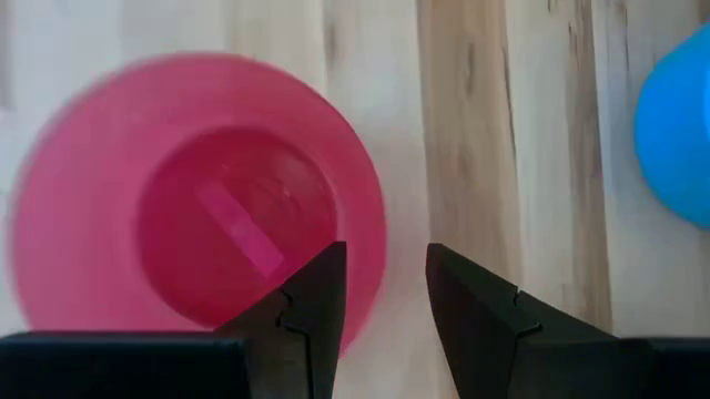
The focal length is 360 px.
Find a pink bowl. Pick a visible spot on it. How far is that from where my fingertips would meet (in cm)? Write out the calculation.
Where the fingertips would meet: at (391, 266), depth: about 11.0 cm
Pink bowl: at (201, 177), depth: about 15.6 cm
Forward = object depth - fingertip depth = 15.6 - 11.0 = 4.6 cm
Right of the fingertips: about -7.8 cm
Down from the fingertips: about -3.0 cm
Straight-line distance = sqrt(forward^2 + right^2 + down^2) = sqrt(4.6^2 + (-7.8)^2 + (-3.0)^2) = 9.5 cm
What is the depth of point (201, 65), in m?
0.158
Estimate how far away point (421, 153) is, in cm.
16.7
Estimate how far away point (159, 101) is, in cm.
15.6
